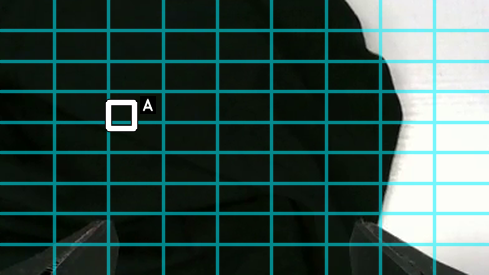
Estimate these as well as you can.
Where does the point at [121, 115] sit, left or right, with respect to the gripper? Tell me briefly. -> Left for the point at [121, 115].
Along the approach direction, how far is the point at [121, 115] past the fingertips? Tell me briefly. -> 13.2 centimeters or so.
